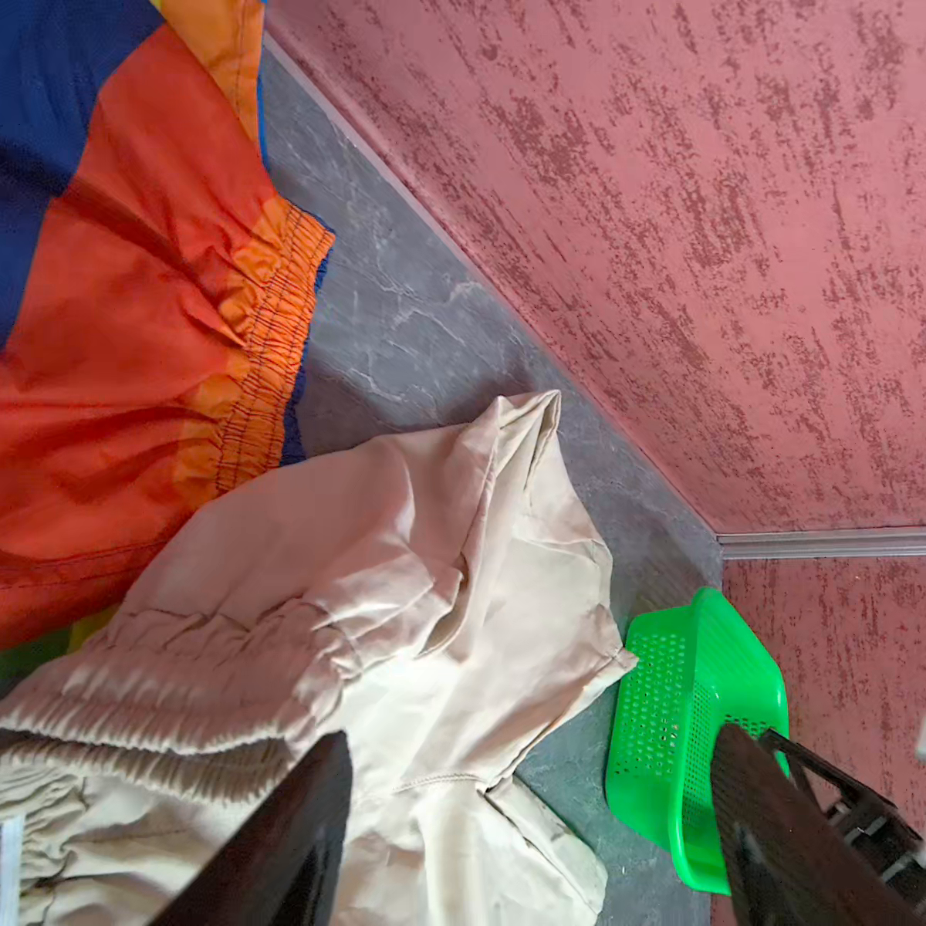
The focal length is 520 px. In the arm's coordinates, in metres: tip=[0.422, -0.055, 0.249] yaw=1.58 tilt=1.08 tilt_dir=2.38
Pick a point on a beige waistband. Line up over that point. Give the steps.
Beige waistband: pixel (117, 704)
Going straight down, the gripper lands at: (281, 702)
Error right in the image ≈ -0.024 m
Error up in the image ≈ -0.002 m
Image right, in the arm's axes = (cos(yaw), sin(yaw)) = (cos(1.58), sin(1.58)) = (-0.009, 1.000)
Image up, in the arm's axes = (-sin(yaw), cos(yaw)) = (-1.000, -0.009)
Move = error right · image right + error up · image up = -0.024 · (-0.009, 1.000) + (-0.002) · (-1.000, -0.009) = (0.002, -0.024) m
Goal = tip + move = (0.422, -0.055) + (0.002, -0.024) = (0.424, -0.079) m
Distance to move = √(0.002² + (-0.024)²) = 0.024 m
Lined up already (within 0.02 m)? 0.024 ≥ 0.02, so no
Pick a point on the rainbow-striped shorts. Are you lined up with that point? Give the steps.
Rainbow-striped shorts: pixel (36, 321)
Going straight down, the gripper lands at: (281, 702)
Error right in the image ≈ -0.049 m
Error up in the image ≈ 0.119 m
Image right, in the arm's axes = (cos(yaw), sin(yaw)) = (cos(1.58), sin(1.58)) = (-0.009, 1.000)
Image up, in the arm's axes = (-sin(yaw), cos(yaw)) = (-1.000, -0.009)
Move = error right · image right + error up · image up = -0.049 · (-0.009, 1.000) + 0.119 · (-1.000, -0.009) = (-0.119, -0.050) m
Goal = tip + move = (0.422, -0.055) + (-0.119, -0.050) = (0.303, -0.105) m
Distance to move = √((-0.119)² + (-0.050)²) = 0.129 m
Lined up (within 0.02 m)? 0.129 ≥ 0.02, so no
